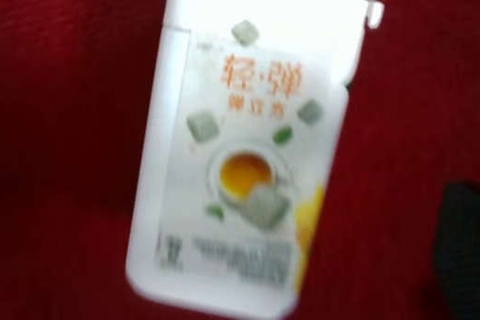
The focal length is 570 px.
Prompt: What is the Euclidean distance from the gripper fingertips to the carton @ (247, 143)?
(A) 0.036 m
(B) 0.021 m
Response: (B) 0.021 m

